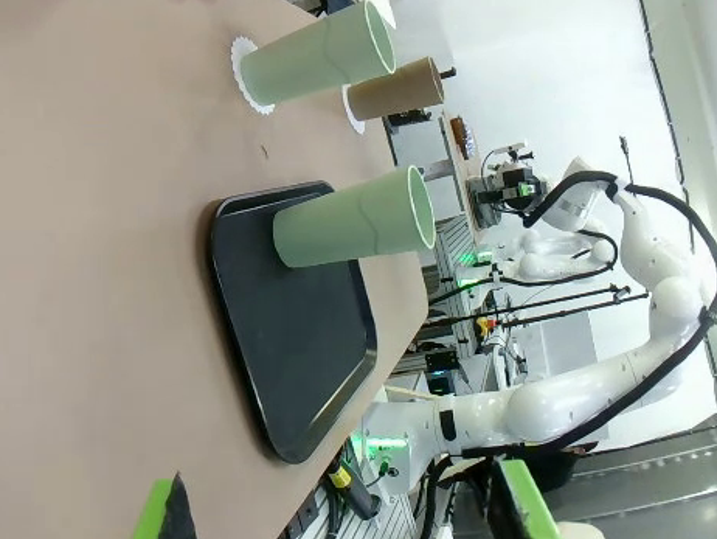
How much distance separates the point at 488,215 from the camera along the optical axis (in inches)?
96.73

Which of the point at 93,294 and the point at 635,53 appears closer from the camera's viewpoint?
the point at 93,294

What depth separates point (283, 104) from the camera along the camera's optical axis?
2.269 feet

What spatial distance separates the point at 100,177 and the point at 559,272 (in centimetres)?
224.4

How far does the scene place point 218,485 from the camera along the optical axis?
419 mm

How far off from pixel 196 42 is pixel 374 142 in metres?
0.559

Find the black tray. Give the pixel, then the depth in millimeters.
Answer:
(295,320), 602 millimeters

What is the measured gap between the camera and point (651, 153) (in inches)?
125.94

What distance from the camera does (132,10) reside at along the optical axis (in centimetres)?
43.2

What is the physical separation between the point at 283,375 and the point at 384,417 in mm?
563

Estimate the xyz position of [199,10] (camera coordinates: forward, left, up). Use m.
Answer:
(0.536, 0.167, 0.274)

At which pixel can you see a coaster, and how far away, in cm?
(236, 70), 58.8 cm

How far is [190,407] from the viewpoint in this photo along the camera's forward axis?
0.413m

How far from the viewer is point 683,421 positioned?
3328mm

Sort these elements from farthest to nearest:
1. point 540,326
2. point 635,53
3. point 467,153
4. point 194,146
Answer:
point 635,53 → point 540,326 → point 467,153 → point 194,146

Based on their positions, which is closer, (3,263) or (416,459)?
(3,263)

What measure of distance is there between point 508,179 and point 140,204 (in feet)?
2.944

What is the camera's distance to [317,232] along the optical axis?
0.568 meters

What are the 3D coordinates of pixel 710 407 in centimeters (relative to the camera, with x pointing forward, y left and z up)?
(329.0, -244.0, -93.9)
